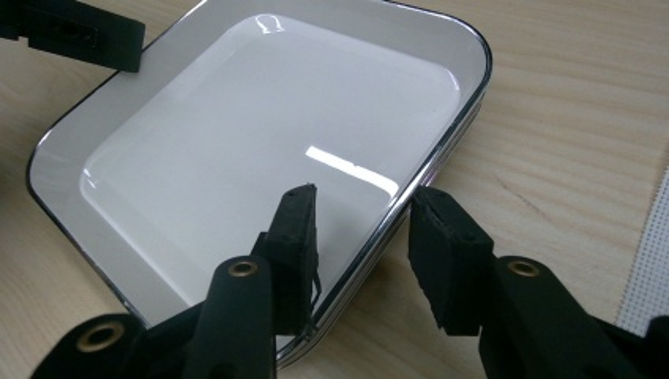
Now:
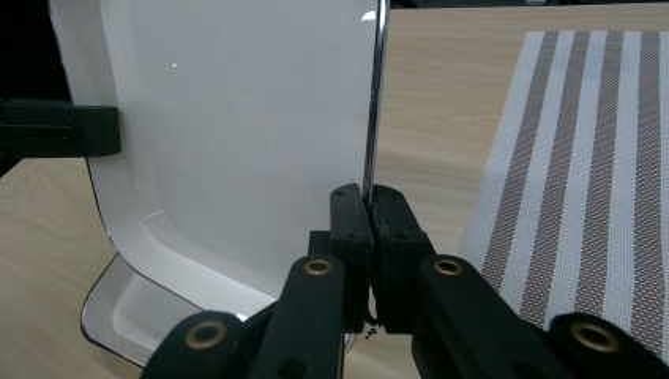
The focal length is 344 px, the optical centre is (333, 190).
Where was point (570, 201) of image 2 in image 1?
out of view
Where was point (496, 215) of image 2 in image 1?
out of view
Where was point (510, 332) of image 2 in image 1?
on the gripper
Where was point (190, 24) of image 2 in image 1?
out of view
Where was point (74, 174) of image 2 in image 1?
hidden
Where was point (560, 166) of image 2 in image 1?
out of view
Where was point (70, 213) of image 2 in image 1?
[32, 74]
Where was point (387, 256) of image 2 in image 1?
on the gripper
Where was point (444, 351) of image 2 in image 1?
on the gripper
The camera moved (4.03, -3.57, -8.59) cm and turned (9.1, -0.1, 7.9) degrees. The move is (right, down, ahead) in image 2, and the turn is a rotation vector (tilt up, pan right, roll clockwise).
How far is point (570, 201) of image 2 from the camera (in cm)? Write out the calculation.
Same point in image 1: out of view, so can't triangulate
Depth ≈ 20.8 cm
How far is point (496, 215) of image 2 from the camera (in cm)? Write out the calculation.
Same point in image 1: out of view, so can't triangulate
Depth ≈ 21.5 cm
